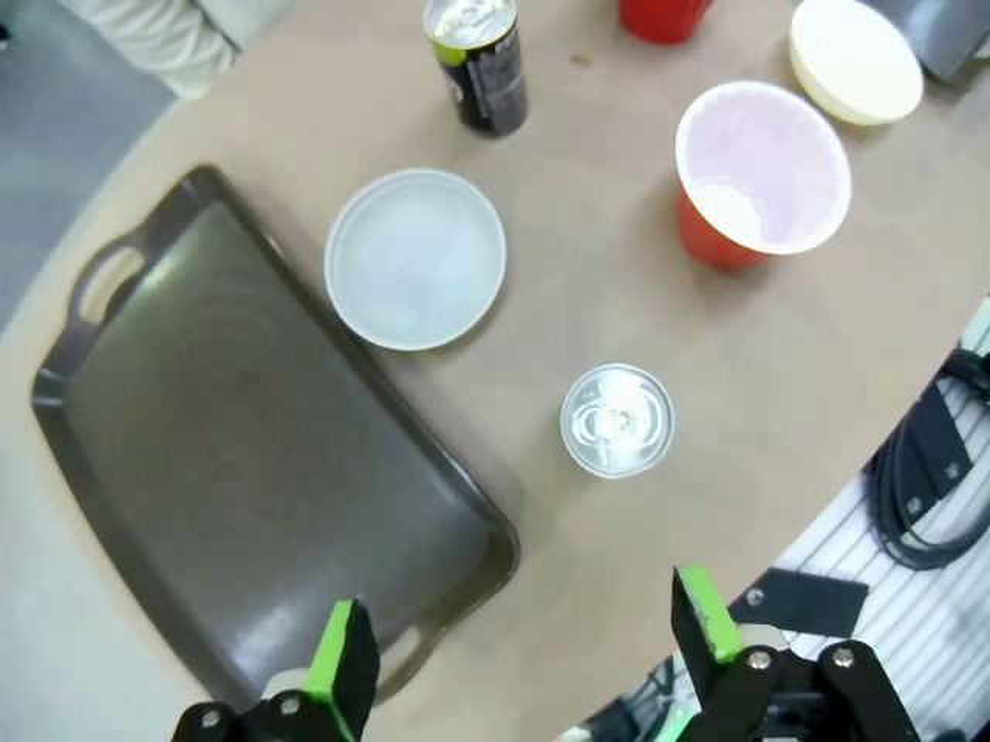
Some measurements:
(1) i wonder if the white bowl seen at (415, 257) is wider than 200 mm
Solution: No.
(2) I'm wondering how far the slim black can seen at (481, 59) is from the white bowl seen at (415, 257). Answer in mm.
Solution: Roughly 131 mm.
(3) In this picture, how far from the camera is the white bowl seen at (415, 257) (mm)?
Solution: Roughly 351 mm.
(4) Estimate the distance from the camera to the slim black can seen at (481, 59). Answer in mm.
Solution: Roughly 286 mm.
